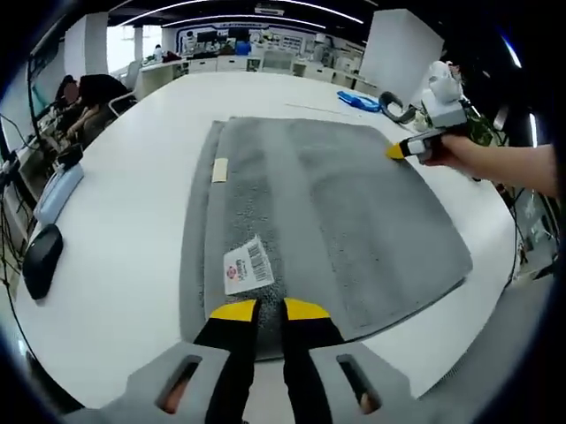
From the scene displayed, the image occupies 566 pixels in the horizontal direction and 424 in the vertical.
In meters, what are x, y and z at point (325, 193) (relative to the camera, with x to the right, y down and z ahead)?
(0.050, -0.022, 0.191)

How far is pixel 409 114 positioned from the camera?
487mm

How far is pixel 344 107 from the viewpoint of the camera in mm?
498

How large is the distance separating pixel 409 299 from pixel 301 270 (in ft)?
0.360

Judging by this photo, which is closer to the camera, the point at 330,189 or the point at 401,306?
the point at 401,306

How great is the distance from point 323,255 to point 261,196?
3.08 inches

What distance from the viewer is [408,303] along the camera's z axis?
4.91 inches

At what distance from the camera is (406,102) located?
2.112 meters

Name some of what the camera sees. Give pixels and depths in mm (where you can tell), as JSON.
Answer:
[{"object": "flat grey towel", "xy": [327, 203], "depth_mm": 183}, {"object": "pale blue pouch", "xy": [57, 190]}, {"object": "black computer mouse", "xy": [38, 258]}]

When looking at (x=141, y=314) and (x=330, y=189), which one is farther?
(x=330, y=189)

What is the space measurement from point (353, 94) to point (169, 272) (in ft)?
3.362

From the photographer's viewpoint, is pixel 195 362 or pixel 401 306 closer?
pixel 195 362

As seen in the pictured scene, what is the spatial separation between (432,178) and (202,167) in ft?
1.480

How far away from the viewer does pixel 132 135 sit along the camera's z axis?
254mm

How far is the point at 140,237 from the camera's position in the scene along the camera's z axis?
0.458 feet

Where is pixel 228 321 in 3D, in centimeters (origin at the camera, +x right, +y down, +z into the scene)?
(-2.4, 5.3, 8.0)

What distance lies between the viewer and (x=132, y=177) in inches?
7.28

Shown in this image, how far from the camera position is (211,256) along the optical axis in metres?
0.134
